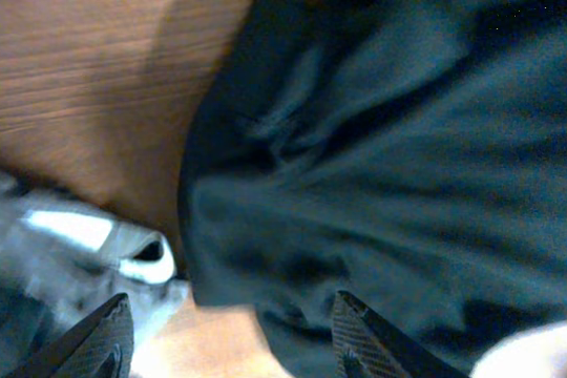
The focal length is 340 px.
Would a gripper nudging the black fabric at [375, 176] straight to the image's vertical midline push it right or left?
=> left
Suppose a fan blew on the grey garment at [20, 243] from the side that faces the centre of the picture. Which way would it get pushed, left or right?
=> left
